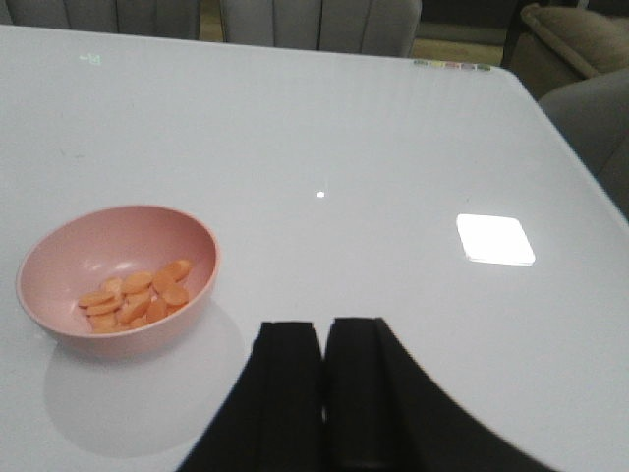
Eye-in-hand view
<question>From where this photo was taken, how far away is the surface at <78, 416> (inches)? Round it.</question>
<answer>The camera is 13in from the surface at <78, 416>.</answer>
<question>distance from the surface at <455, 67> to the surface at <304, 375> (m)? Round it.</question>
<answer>Roughly 0.85m in a straight line.</answer>
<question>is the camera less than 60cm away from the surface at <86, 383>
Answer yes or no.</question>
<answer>yes</answer>
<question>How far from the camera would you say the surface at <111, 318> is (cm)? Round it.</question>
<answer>37cm from the camera.</answer>
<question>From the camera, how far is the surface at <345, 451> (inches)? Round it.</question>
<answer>Roughly 3in.</answer>
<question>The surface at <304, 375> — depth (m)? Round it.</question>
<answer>Its depth is about 0.09m.</answer>
